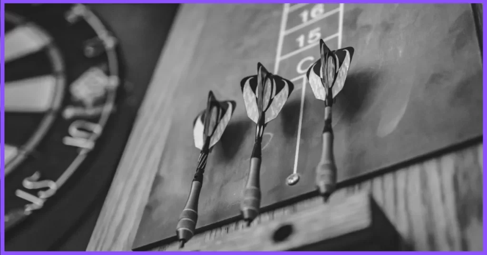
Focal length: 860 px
The depth of the blurred dartboard at (53, 103) is 77.0 centimetres.
